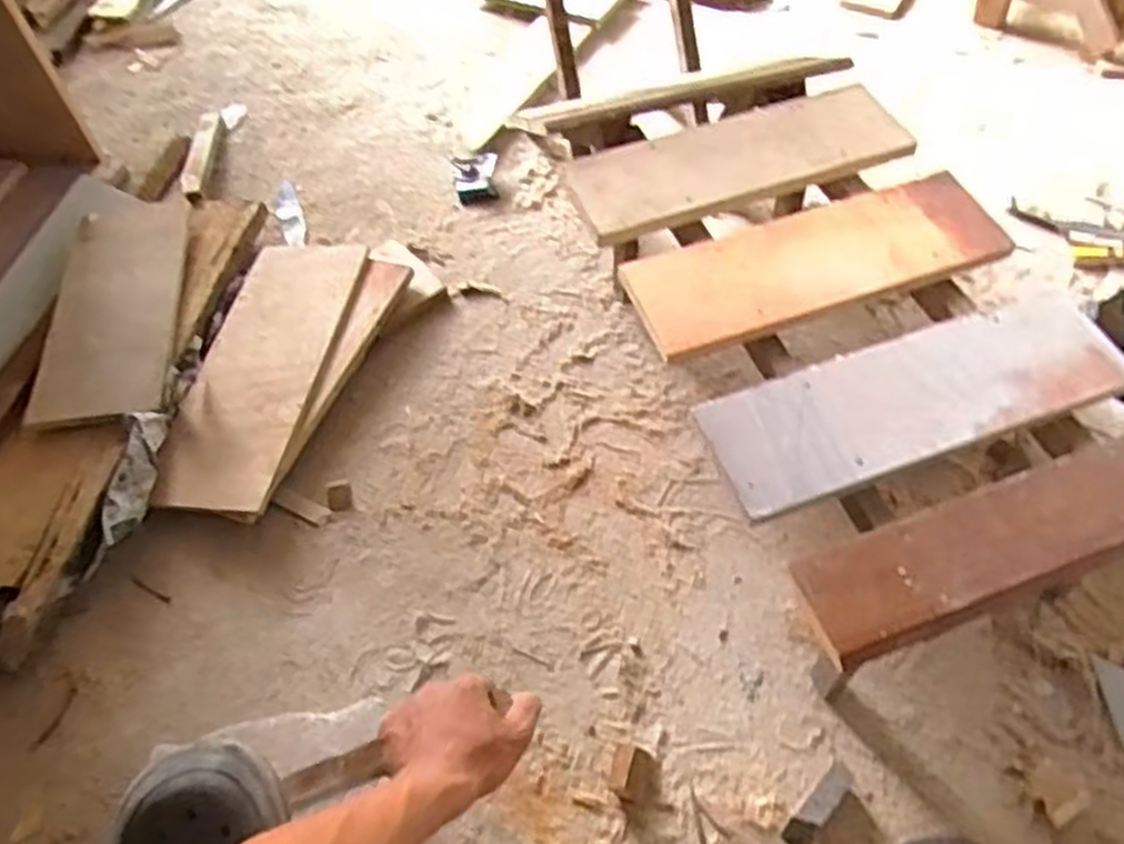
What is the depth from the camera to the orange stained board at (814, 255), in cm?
79.0
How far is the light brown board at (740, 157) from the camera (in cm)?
87.8
